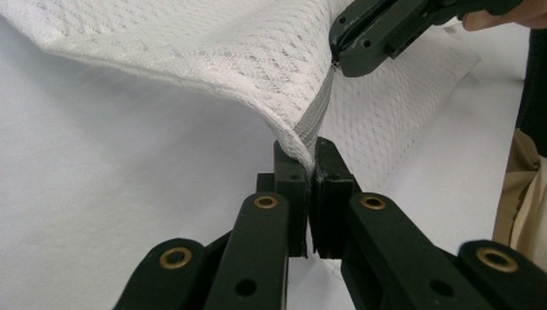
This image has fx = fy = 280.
range to the surface at (74, 222): 108 mm
nearer to lens (the surface at (307, 167) / the surface at (30, 113)): The surface at (307, 167)
Euclidean the surface at (142, 233)–the surface at (307, 167): 76 mm
depth difference (the surface at (364, 110) farther than the surface at (142, 233)): 69 mm
less depth (the surface at (84, 235) vs the surface at (254, 168)): The surface at (84, 235)
